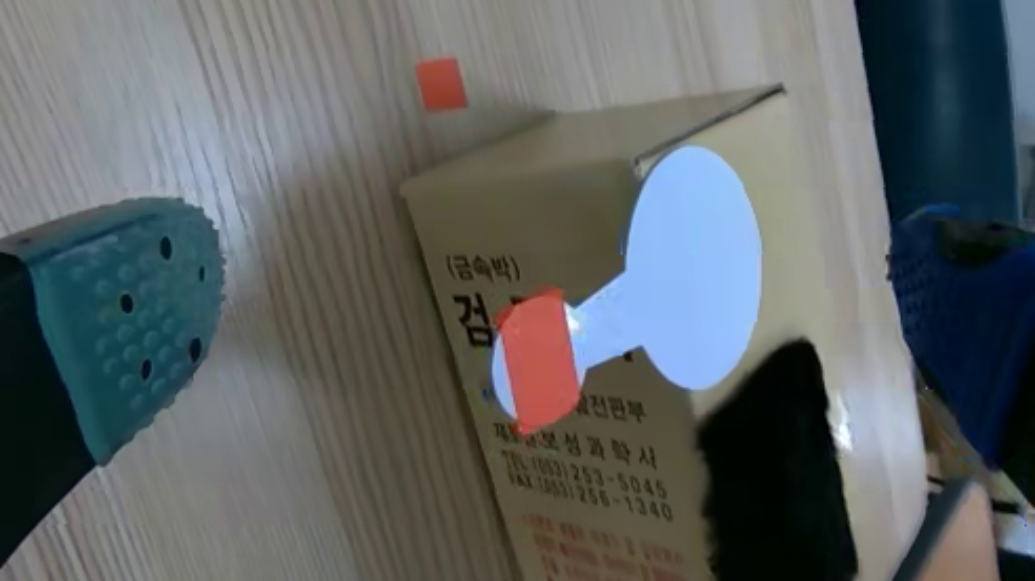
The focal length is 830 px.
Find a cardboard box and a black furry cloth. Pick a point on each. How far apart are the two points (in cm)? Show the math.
Cardboard box: pixel (526, 215), depth ≈ 24.6 cm
Black furry cloth: pixel (783, 552), depth ≈ 25.5 cm
Offset across the image ≈ 13.1 cm
Depth offset = 25.5 - 24.6 = 0.9 cm
Straight-line distance = √(offset across the image² + depth offset²) = √(13.1² + 0.9²) = 13.1 cm
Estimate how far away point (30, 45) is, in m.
0.200
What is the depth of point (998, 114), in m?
0.643
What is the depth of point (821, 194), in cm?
53.5
